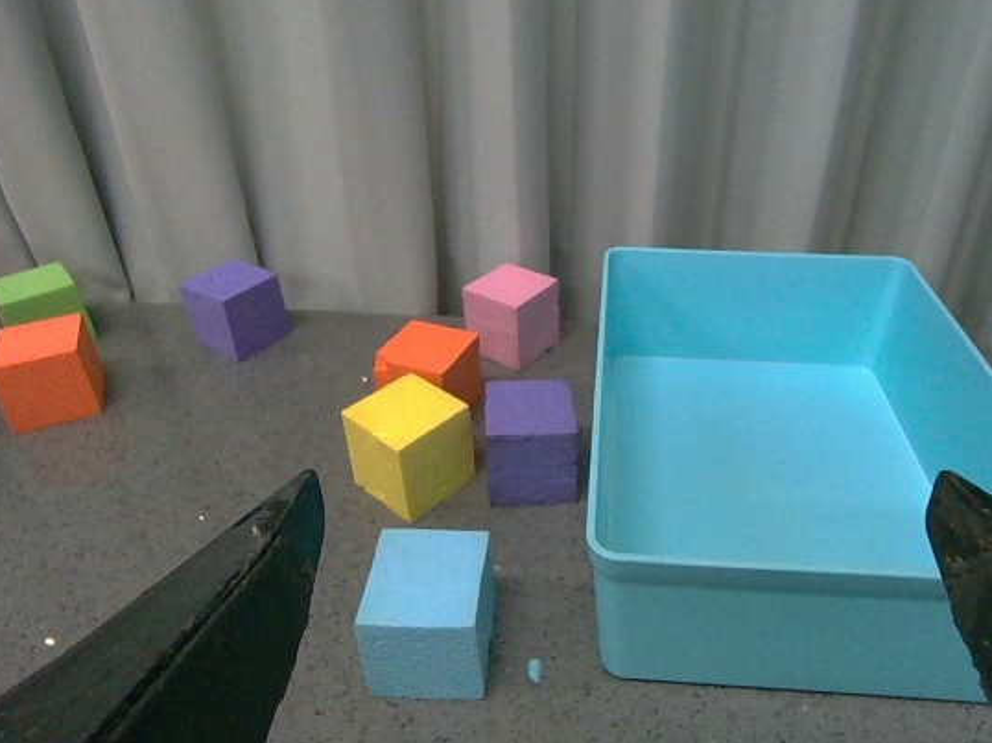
Would the NumPy slice img[:, :img.shape[1] // 2] include the purple block at [236, 308]? yes
Looking from the bottom of the picture upward, is the yellow block at [408, 436] seen later than the smooth blue block at [428, 603]? yes
Someone told to hand over the right one of the purple block at [236, 308] and the smooth blue block at [428, 603], as seen in this photo, gives the purple block at [236, 308]. Was that wrong? yes
If a grayscale depth render shows close things white and distant things black, which would be whiter, the purple block at [236, 308] or the smooth blue block at [428, 603]? the smooth blue block
Trimming the image from the top edge downward, which of the smooth blue block at [428, 603] or the purple block at [236, 308] stays visible longer? the smooth blue block
If a radar at the camera scanned the scene, which of the smooth blue block at [428, 603] or the purple block at [236, 308] would give the shorter echo delay? the smooth blue block
